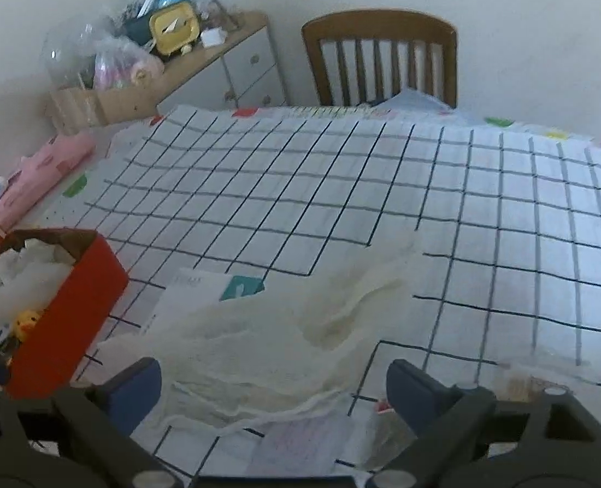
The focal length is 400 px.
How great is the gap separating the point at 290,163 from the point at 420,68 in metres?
0.73

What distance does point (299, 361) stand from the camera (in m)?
0.29

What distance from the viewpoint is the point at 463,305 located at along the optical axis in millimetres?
296

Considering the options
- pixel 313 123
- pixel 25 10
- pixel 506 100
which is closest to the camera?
pixel 313 123

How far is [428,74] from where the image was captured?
987mm

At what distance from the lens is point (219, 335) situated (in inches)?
10.64

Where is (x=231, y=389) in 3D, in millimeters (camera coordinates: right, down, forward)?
(-46, 98, 259)

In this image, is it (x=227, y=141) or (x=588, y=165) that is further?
(x=227, y=141)

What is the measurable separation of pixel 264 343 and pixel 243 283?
7.1cm

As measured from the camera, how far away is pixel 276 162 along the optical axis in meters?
0.50

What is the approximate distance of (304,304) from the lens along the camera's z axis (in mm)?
311

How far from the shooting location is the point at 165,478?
52 millimetres

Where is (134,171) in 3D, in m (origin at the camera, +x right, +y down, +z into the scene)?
(-0.242, -0.109, 0.557)

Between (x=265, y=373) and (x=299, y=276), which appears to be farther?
(x=299, y=276)

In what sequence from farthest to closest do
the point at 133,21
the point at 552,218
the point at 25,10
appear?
the point at 133,21 > the point at 25,10 > the point at 552,218

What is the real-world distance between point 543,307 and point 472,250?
83 millimetres

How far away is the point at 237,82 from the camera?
102.0 cm

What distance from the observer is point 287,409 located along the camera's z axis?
25.8cm

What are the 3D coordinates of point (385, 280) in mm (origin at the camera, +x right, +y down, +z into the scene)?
(63, 27, 295)

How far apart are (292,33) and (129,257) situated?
3.298ft

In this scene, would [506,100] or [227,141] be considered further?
[506,100]

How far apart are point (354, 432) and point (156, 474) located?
0.21 meters

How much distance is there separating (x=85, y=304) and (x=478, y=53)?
3.746 ft
